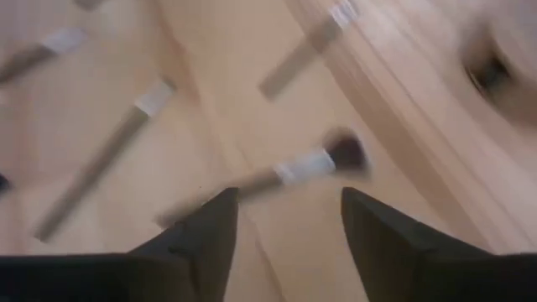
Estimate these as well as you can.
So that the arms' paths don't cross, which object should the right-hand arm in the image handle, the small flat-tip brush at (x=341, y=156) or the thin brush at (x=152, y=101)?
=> the small flat-tip brush
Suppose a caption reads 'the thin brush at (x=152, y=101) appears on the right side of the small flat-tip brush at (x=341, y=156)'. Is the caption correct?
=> no
